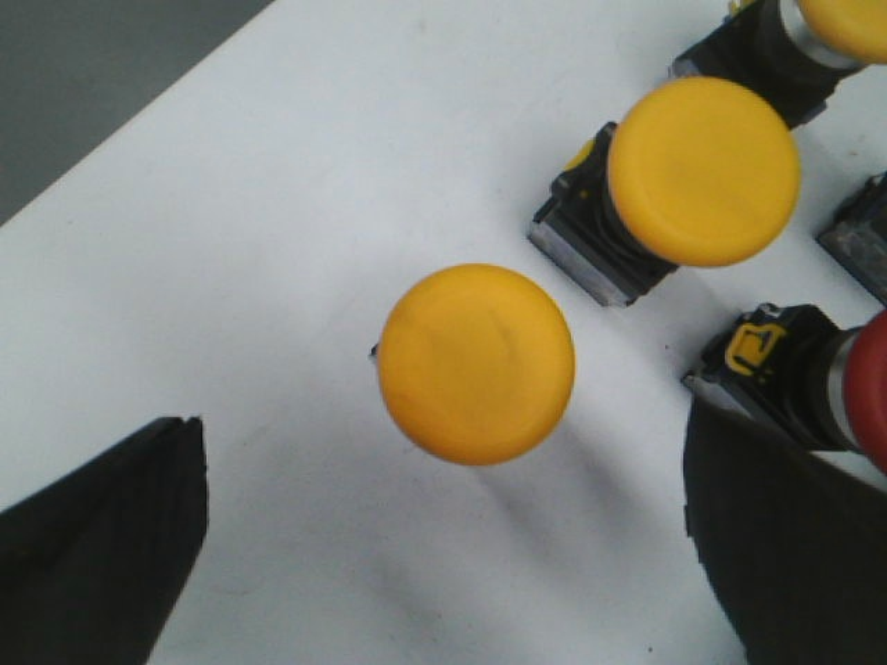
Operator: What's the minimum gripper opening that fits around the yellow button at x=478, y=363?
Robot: roughly 3.8 centimetres
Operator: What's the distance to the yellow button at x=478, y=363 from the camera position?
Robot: roughly 12.8 centimetres
